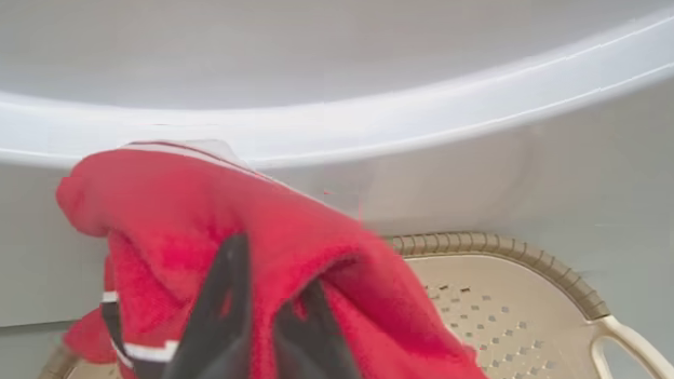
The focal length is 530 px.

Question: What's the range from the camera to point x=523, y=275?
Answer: 26.6 cm

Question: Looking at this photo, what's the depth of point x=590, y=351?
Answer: 25.1 cm

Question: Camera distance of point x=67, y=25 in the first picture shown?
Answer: 13.3 cm

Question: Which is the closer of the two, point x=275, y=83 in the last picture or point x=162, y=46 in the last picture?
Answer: point x=162, y=46 in the last picture

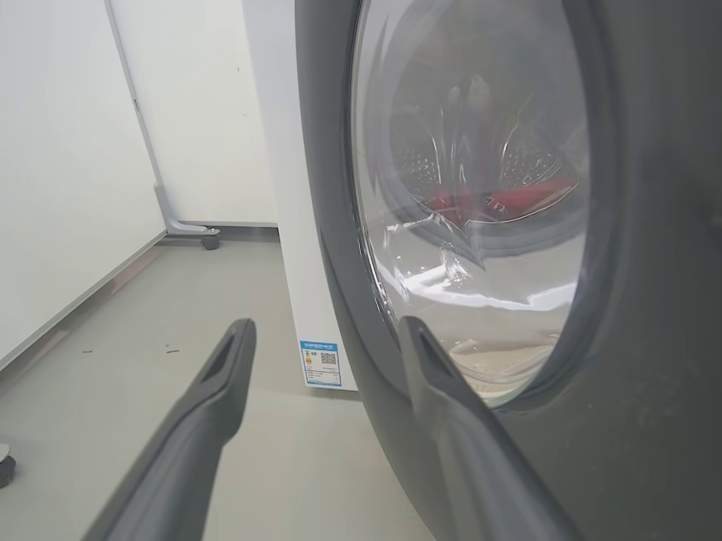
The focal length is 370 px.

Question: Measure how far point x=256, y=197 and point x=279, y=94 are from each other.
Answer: 75.0 cm

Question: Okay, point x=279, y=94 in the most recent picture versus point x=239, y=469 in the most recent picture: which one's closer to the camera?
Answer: point x=279, y=94 in the most recent picture

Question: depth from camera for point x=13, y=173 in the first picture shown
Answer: 15.5 cm

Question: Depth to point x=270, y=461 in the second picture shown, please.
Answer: 54.2 cm

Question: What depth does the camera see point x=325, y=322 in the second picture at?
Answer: 56.2 cm

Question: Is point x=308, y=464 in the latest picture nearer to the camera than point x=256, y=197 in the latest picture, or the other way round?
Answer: point x=308, y=464 in the latest picture

